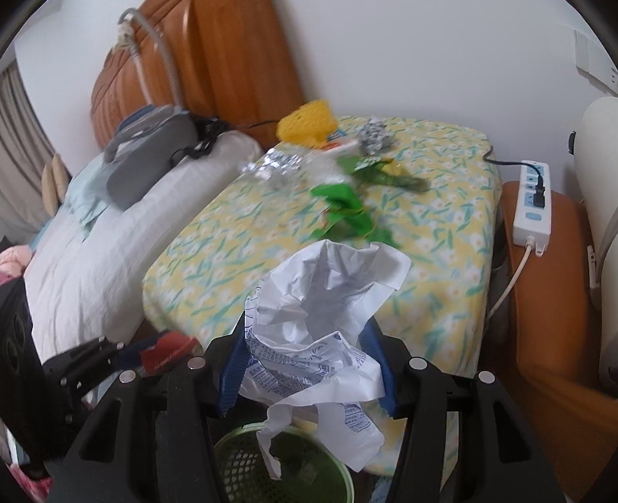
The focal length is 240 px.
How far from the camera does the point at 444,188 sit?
269 millimetres

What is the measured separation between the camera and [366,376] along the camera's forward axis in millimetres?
80

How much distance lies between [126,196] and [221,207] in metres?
0.224

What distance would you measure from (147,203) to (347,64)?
0.494 meters

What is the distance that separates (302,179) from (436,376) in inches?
12.90

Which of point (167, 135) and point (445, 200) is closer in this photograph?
point (445, 200)

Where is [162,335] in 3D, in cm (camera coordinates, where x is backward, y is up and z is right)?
(-15.5, -6.4, -11.3)

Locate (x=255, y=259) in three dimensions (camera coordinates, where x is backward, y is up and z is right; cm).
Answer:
(-27.1, -0.9, -6.0)

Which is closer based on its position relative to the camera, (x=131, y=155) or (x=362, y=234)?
(x=362, y=234)

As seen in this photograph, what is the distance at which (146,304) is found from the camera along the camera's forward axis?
313 mm

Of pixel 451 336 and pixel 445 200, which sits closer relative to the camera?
pixel 451 336

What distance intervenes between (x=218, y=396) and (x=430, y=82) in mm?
549

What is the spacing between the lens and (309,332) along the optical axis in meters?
0.096

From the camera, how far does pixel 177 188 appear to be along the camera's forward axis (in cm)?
37.5

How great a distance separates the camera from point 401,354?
8.1 cm

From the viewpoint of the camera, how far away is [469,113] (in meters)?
0.351

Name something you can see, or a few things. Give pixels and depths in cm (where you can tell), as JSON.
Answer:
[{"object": "basket", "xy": [228, 466]}, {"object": "power strip", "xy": [534, 201]}, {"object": "red wrapper", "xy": [169, 350], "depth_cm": 15.1}, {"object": "crumpled white paper wrapper", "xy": [319, 320], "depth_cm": 9.7}]

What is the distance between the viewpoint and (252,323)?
9.9cm
